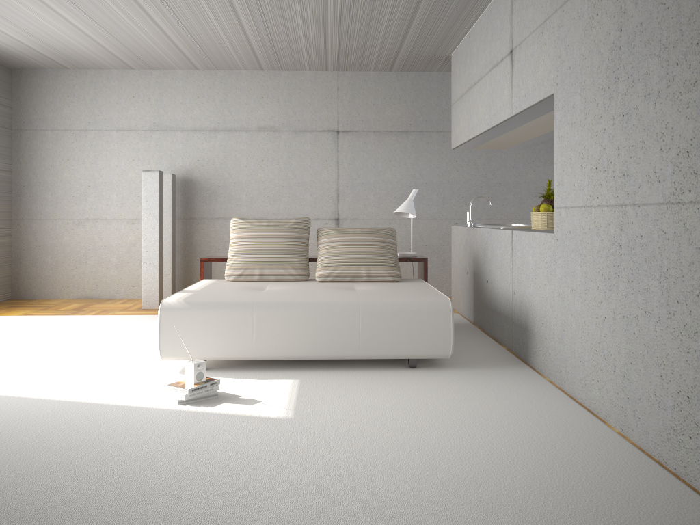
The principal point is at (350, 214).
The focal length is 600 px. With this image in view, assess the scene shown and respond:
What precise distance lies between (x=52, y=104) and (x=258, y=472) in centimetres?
718

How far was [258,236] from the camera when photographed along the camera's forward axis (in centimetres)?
578

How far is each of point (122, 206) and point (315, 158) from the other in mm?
2717

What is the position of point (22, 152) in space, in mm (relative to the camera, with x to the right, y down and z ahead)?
(-4459, -846, 8238)

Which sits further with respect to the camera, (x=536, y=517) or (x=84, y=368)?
(x=84, y=368)

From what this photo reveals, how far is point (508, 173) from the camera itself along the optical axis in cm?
846

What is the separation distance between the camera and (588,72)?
355cm

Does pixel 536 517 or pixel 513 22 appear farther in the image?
pixel 513 22

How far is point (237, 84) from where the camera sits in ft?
27.4

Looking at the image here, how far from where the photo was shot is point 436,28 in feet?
21.2

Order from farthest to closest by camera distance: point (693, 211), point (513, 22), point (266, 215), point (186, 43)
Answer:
point (266, 215)
point (186, 43)
point (513, 22)
point (693, 211)

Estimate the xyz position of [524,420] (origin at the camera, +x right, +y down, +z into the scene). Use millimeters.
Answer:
(967, 1141, 3347)

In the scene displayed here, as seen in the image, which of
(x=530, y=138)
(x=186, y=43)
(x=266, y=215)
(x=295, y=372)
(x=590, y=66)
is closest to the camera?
(x=590, y=66)

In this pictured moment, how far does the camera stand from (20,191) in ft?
27.0

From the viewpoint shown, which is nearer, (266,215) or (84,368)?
(84,368)

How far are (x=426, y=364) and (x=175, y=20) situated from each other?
425cm

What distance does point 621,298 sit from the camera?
3140mm

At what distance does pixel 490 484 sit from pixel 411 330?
188 cm

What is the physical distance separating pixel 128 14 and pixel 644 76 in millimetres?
4951

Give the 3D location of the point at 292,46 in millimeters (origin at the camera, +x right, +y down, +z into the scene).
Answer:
(-686, -1988, 7178)

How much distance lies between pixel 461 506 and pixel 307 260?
11.8 ft

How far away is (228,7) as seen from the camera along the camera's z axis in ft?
19.1

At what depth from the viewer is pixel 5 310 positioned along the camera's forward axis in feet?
23.7
